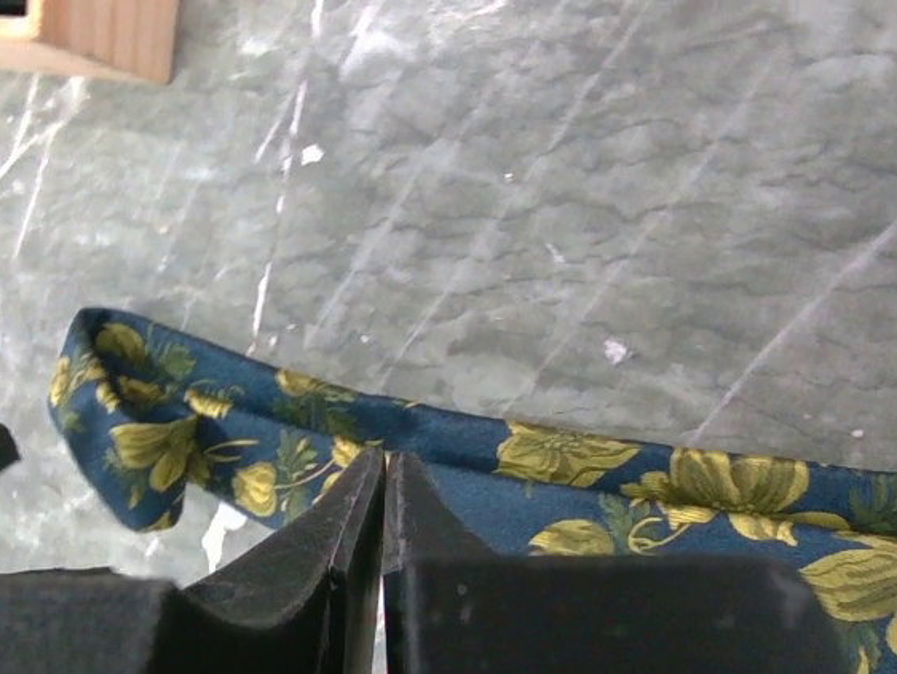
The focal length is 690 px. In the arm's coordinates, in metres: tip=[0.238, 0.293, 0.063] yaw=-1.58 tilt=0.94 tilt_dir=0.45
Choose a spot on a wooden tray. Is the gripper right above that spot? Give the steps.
Wooden tray: pixel (98, 39)
Spot straight below the gripper: (483, 439)
Error right in the image ≈ -0.119 m
Error up in the image ≈ 0.122 m
Image right, in the arm's axes = (cos(yaw), sin(yaw)) = (cos(-1.58), sin(-1.58)) = (-0.009, -1.000)
Image up, in the arm's axes = (-sin(yaw), cos(yaw)) = (1.000, -0.009)
Move = error right × image right + error up × image up = -0.119 × (-0.009, -1.000) + 0.122 × (1.000, -0.009) = (0.123, 0.118) m
New position = tip + move = (0.238, 0.293) + (0.123, 0.118) = (0.361, 0.411) m
Distance to move = √(0.123² + 0.118²) = 0.170 m
Lined up (within 0.02 m)? 0.170 ≥ 0.02, so no
